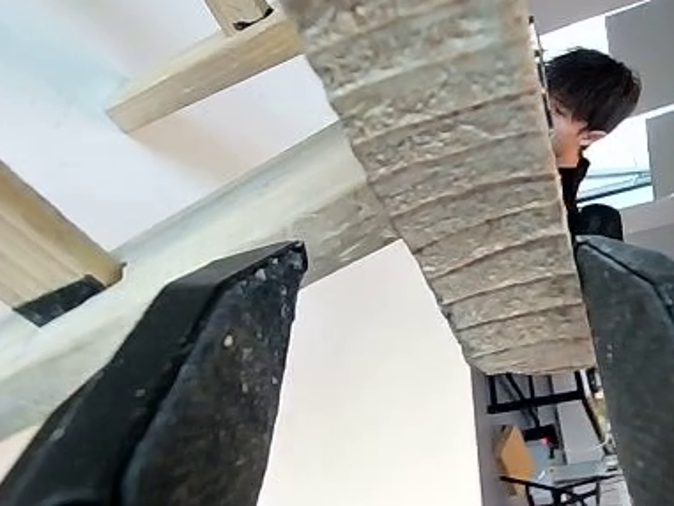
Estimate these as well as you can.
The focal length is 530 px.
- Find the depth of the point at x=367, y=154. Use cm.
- ~8.6 cm.
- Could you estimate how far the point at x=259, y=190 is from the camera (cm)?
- ~13.6 cm.
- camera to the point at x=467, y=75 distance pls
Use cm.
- ~7.5 cm.
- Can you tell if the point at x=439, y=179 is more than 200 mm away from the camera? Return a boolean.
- False
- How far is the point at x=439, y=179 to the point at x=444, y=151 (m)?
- ~0.005 m.
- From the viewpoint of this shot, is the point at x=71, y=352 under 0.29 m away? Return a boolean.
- True
